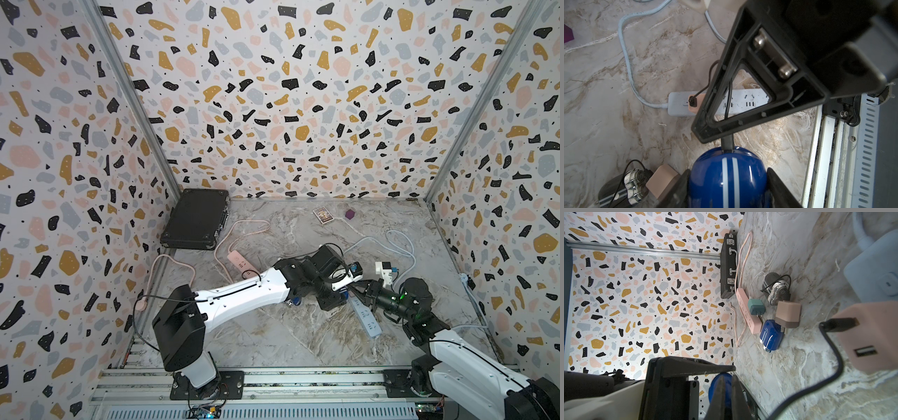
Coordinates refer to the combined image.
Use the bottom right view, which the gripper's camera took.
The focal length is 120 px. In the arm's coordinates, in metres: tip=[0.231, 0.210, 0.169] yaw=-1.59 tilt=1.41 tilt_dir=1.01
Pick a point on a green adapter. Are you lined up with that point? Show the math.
Green adapter: pixel (756, 307)
Going straight down, the gripper lands at: (874, 369)
Error right in the picture ≈ -0.216 m
Error up in the picture ≈ 0.089 m
Picture right, in the arm's axes = (cos(yaw), sin(yaw)) = (cos(-1.59), sin(-1.59)) = (-0.019, -1.000)
Picture up, in the arm's axes = (-sin(yaw), cos(yaw)) = (1.000, -0.019)
Move = error right × picture right + error up × picture up = -0.216 × (-0.019, -1.000) + 0.089 × (1.000, -0.019) = (0.093, 0.214) m
New position = tip + move = (0.231, 0.210) + (0.093, 0.214) = (0.324, 0.424) m
Distance to move = √(0.093² + 0.214²) = 0.233 m
Lined up (within 0.02 m)? 0.233 ≥ 0.02, so no
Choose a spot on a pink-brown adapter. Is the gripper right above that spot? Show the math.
Pink-brown adapter: pixel (787, 314)
Going straight down, the gripper lands at: (874, 369)
Error right in the picture ≈ -0.093 m
Error up in the picture ≈ 0.060 m
Picture right, in the arm's axes = (cos(yaw), sin(yaw)) = (cos(-1.59), sin(-1.59)) = (-0.019, -1.000)
Picture up, in the arm's axes = (-sin(yaw), cos(yaw)) = (1.000, -0.019)
Move = error right × picture right + error up × picture up = -0.093 × (-0.019, -1.000) + 0.060 × (1.000, -0.019) = (0.062, 0.092) m
New position = tip + move = (0.231, 0.210) + (0.062, 0.092) = (0.293, 0.302) m
Distance to move = √(0.062² + 0.092²) = 0.111 m
Lined up (within 0.02 m)? 0.111 ≥ 0.02, so no
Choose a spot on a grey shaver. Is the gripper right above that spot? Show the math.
Grey shaver: pixel (775, 289)
Going straight down, the gripper lands at: (874, 369)
Error right in the picture ≈ -0.120 m
Error up in the picture ≈ 0.111 m
Picture right, in the arm's axes = (cos(yaw), sin(yaw)) = (cos(-1.59), sin(-1.59)) = (-0.019, -1.000)
Picture up, in the arm's axes = (-sin(yaw), cos(yaw)) = (1.000, -0.019)
Move = error right × picture right + error up × picture up = -0.120 × (-0.019, -1.000) + 0.111 × (1.000, -0.019) = (0.113, 0.118) m
New position = tip + move = (0.231, 0.210) + (0.113, 0.118) = (0.344, 0.328) m
Distance to move = √(0.113² + 0.118²) = 0.163 m
Lined up (within 0.02 m)? 0.163 ≥ 0.02, so no
